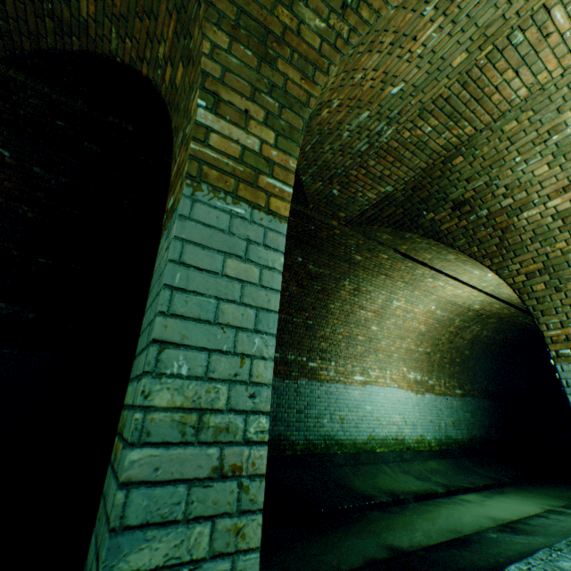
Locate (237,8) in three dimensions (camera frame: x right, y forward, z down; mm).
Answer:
(-237, 1418, -1376)

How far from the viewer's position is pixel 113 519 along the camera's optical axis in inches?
27.7

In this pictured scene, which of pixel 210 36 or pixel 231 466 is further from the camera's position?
pixel 210 36

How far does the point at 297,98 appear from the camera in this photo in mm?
1565

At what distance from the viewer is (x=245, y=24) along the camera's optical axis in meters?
1.44

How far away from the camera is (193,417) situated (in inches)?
34.2

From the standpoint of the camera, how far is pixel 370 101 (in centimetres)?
302

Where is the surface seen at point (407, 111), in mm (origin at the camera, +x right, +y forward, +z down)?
(1427, 3346, -2034)

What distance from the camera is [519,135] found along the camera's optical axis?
3482mm

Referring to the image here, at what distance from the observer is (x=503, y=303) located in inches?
330

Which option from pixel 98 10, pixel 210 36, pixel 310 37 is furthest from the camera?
pixel 98 10

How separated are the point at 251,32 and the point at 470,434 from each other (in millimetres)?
12580

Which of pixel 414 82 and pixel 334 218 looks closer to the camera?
pixel 414 82

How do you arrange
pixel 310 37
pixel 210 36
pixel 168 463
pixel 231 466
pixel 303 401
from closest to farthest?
1. pixel 168 463
2. pixel 231 466
3. pixel 210 36
4. pixel 310 37
5. pixel 303 401

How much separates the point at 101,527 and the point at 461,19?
3.94 metres

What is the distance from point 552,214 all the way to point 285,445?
6166 mm

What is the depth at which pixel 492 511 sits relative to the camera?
5414 mm

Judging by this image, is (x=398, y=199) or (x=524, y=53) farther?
(x=398, y=199)

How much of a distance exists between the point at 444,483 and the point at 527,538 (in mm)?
3605

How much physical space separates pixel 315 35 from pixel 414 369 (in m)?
9.61

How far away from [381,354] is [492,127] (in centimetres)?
651

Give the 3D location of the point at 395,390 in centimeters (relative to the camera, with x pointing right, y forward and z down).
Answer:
(332, 860, 316)

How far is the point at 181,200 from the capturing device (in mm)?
1068
